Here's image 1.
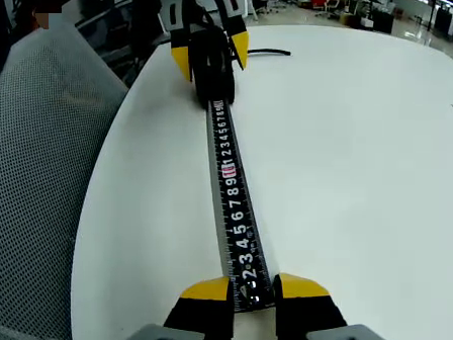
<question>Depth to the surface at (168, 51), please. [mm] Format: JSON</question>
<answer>{"result_mm": 443}</answer>
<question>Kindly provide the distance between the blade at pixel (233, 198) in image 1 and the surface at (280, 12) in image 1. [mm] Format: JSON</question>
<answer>{"result_mm": 4945}</answer>
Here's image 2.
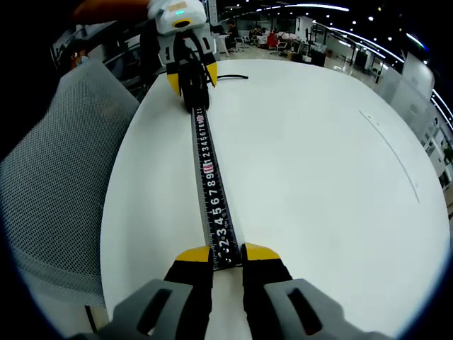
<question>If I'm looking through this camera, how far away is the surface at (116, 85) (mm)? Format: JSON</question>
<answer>{"result_mm": 239}</answer>
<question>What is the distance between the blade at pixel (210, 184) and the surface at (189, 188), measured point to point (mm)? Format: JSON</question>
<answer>{"result_mm": 30}</answer>
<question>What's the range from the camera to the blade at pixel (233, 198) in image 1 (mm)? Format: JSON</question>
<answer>{"result_mm": 151}</answer>
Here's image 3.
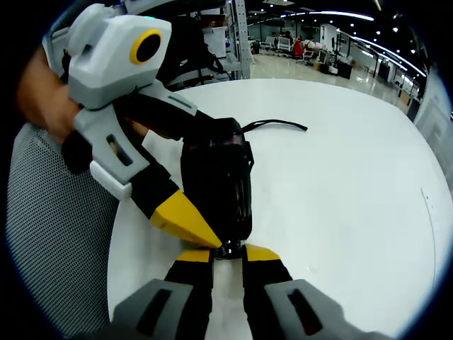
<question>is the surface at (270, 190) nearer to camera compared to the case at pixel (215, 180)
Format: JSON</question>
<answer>{"result": false}</answer>
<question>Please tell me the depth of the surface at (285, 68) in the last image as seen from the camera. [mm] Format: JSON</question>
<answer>{"result_mm": 2733}</answer>
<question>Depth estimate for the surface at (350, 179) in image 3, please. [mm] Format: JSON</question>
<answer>{"result_mm": 155}</answer>
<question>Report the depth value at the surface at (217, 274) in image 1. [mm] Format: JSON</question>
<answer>{"result_mm": 132}</answer>
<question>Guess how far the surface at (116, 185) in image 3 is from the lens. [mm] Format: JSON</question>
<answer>{"result_mm": 64}</answer>
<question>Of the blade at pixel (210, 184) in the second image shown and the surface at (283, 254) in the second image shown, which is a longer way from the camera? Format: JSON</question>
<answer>{"result": "blade at pixel (210, 184) in the second image shown"}</answer>
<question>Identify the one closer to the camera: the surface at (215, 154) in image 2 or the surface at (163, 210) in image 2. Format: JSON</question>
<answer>{"result": "surface at (163, 210) in image 2"}</answer>
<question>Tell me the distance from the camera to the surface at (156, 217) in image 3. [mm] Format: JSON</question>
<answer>{"result_mm": 74}</answer>
